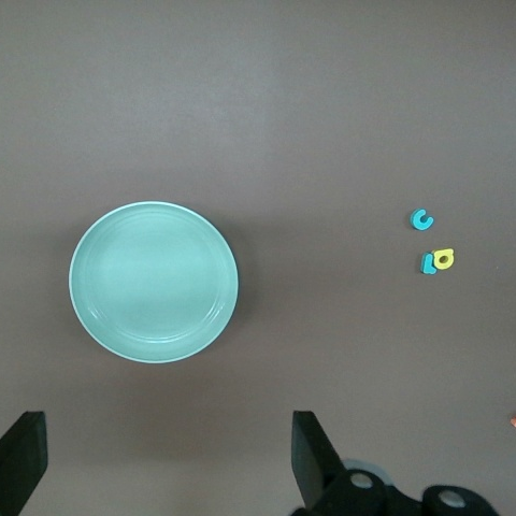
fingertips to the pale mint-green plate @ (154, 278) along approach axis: 0.35 m.
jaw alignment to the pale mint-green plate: Left: 0.04 m; up: 0.01 m.
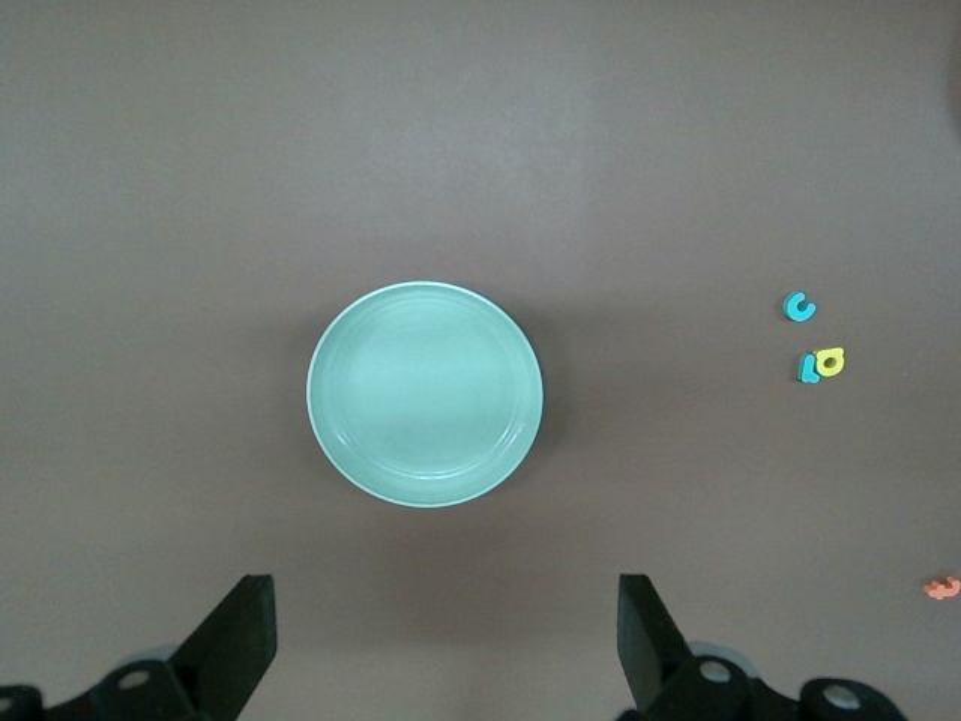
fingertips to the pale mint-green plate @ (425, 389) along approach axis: 0.35 m.
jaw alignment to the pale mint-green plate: Left: 0.04 m; up: 0.01 m.
